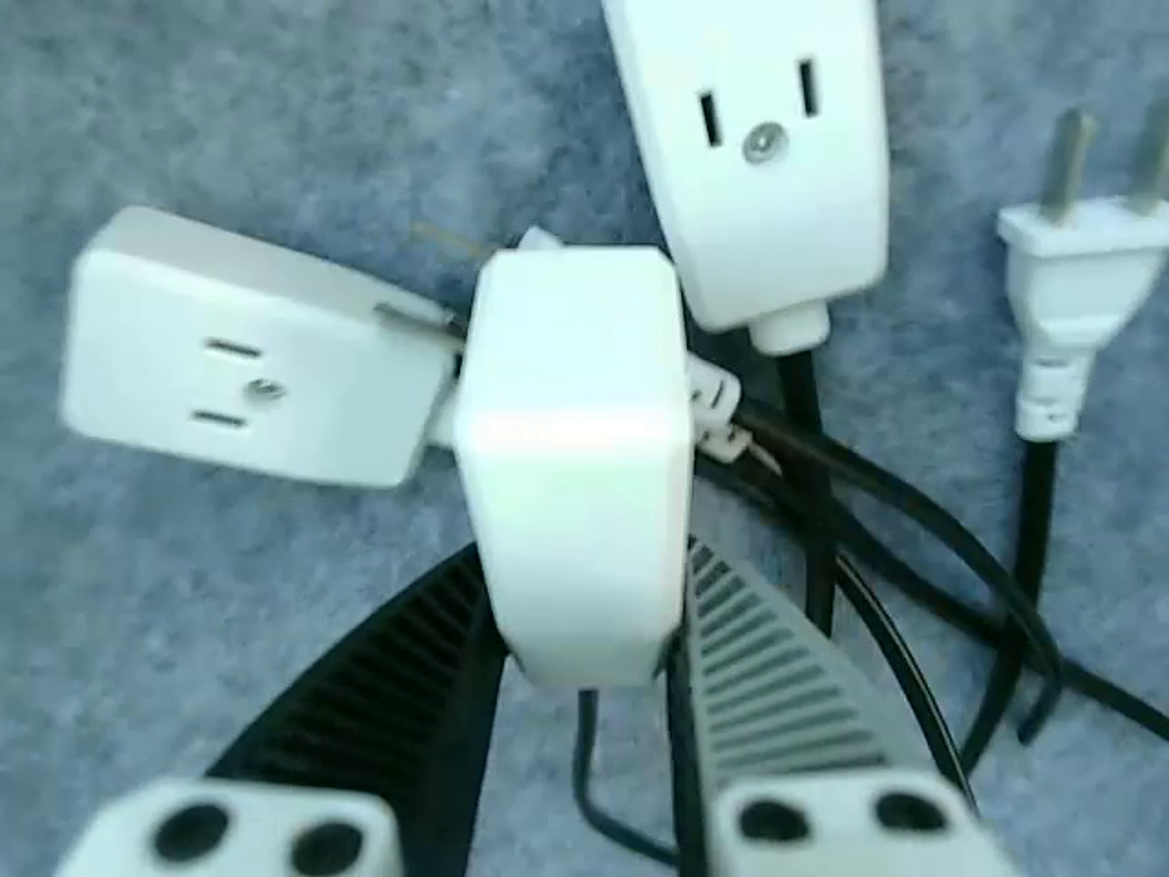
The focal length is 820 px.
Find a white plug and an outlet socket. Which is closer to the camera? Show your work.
White plug: at (576, 459), depth ~ 8.3 cm
Outlet socket: at (240, 357), depth ~ 10.9 cm
Depths: 8.3 < 10.9
Answer: white plug
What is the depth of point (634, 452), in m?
0.083
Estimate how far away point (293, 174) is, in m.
0.122
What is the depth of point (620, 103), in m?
0.117
